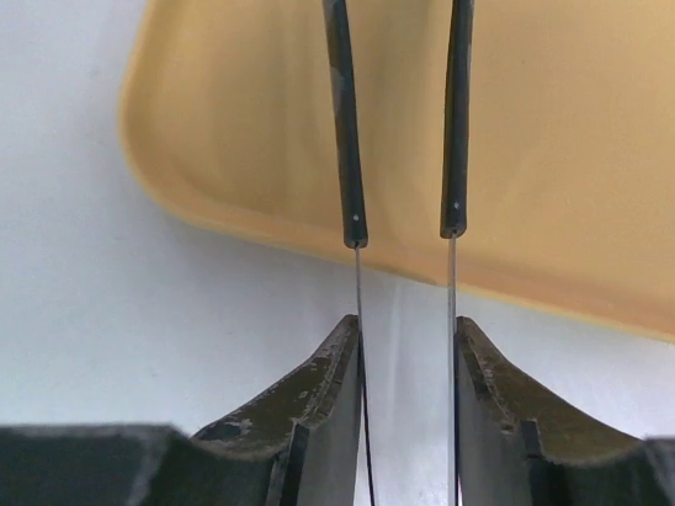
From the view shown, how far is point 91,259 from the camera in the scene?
0.595 feet

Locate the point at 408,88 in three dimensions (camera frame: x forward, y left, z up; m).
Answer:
(0.178, -0.024, 0.055)

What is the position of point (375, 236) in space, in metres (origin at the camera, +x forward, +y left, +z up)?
(0.175, -0.013, 0.005)

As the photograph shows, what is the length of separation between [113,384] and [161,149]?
0.08m

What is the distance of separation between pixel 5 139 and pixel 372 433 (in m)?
0.15

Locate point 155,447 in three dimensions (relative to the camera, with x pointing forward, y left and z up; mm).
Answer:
(35, 11, -12)

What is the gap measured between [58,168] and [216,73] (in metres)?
0.06

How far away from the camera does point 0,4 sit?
190 mm

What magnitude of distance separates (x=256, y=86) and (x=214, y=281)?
0.07 meters

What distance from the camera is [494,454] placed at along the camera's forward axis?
0.07 metres

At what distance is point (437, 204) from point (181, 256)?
8.5cm

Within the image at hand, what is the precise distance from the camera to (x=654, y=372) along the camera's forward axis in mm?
167

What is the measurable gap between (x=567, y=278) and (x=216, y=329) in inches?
4.60

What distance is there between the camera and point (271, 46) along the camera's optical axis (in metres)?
0.18

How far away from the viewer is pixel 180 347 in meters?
0.18

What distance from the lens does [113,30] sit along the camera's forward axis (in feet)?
0.61

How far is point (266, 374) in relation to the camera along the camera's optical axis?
0.17 m

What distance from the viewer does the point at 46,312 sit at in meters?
0.18
